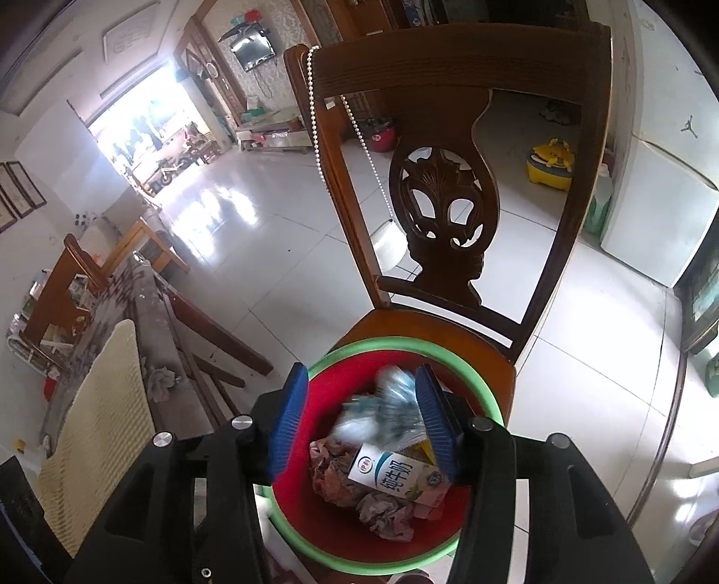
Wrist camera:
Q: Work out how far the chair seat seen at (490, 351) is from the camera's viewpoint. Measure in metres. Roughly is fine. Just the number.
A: 0.50
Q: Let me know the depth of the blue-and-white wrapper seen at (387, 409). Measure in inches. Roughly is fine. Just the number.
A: 12
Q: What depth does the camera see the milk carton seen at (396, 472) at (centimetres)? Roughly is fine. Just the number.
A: 26
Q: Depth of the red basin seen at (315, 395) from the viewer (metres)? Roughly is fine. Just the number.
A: 0.32
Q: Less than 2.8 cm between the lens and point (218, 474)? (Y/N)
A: N
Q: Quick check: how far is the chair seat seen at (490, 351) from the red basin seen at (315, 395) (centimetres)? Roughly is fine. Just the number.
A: 36
